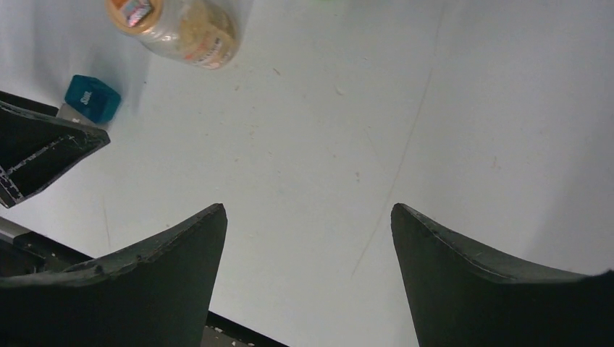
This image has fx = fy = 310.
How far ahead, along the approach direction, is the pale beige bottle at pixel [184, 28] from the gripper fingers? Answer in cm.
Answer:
around 11 centimeters
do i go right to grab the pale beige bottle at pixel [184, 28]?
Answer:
no
